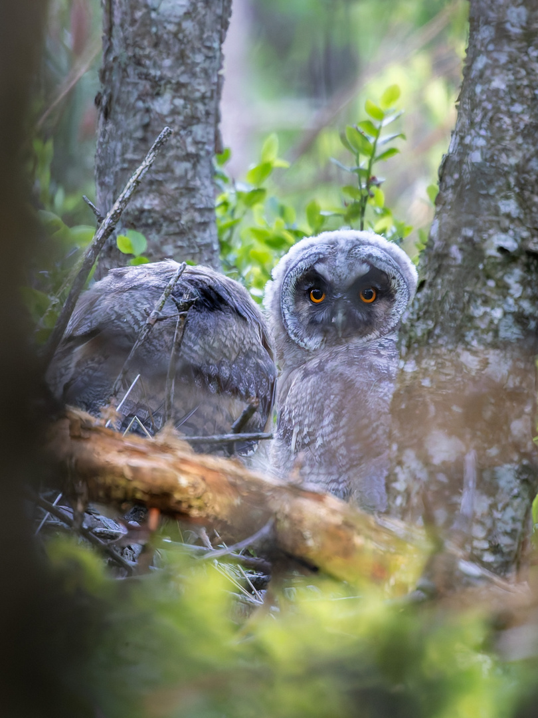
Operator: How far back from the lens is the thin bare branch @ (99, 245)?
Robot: Roughly 68.4 centimetres.
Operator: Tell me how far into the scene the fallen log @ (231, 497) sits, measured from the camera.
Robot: Roughly 64.4 centimetres.
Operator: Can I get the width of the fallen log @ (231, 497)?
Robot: Roughly 4.2 centimetres.
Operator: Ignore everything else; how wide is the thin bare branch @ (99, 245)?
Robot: Roughly 0.8 centimetres.
